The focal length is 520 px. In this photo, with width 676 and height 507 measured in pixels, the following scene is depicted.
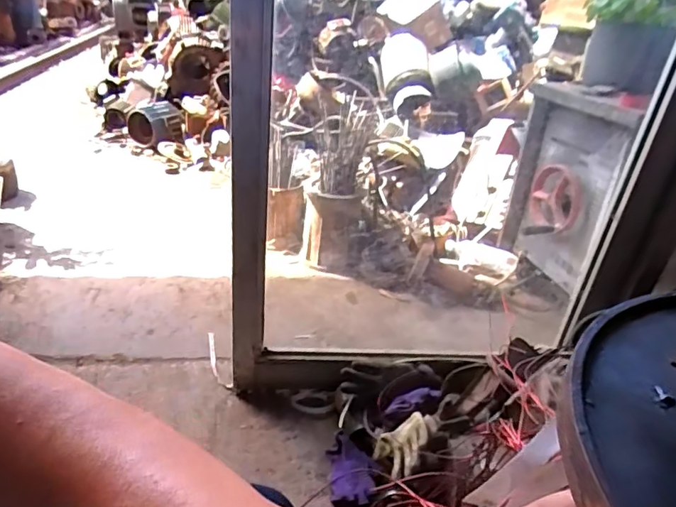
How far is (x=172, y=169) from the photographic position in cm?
224.6

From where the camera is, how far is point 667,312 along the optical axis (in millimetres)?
236

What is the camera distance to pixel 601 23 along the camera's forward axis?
4.172 ft

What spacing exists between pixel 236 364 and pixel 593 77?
1.150 metres

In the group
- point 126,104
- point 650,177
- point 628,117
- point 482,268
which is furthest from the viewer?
point 126,104

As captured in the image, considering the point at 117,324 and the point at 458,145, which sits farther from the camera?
the point at 458,145

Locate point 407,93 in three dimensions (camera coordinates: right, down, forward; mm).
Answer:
(349, -816, 2664)

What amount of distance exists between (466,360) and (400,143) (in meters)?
0.863

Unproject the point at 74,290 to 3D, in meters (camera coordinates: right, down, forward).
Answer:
(-0.768, 0.107, 1.452)

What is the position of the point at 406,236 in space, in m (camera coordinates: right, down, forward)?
(0.212, -0.052, 1.635)

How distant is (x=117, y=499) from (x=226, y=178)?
2.124m

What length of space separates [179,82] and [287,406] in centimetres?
196.8

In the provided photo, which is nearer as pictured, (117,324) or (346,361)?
(346,361)

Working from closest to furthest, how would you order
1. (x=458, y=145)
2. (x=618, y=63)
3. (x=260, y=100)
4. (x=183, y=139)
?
(x=260, y=100)
(x=618, y=63)
(x=458, y=145)
(x=183, y=139)

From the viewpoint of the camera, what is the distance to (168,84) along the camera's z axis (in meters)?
2.452

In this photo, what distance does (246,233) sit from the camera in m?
1.071

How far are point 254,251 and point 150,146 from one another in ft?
4.975

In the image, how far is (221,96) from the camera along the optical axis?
7.733ft

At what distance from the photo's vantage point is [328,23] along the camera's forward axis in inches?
104.71

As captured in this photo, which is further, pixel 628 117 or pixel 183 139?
pixel 183 139

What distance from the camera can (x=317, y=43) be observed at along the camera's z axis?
2592 millimetres

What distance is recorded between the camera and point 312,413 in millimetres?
1105

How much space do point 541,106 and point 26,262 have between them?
156.6 cm
